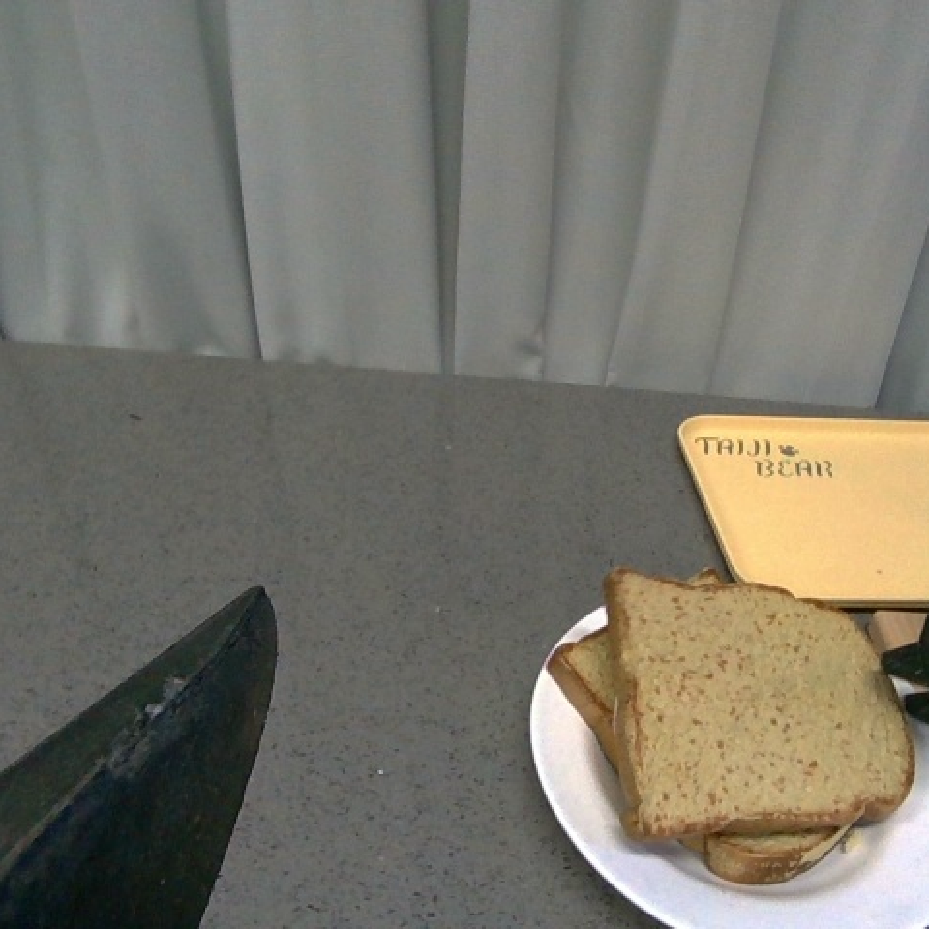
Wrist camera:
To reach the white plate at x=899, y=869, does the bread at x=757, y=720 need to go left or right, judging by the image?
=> Right.
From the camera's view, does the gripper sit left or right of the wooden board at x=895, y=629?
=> Left.
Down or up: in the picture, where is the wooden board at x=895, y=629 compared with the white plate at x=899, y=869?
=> Up.
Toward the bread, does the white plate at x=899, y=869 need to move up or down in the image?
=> Up.
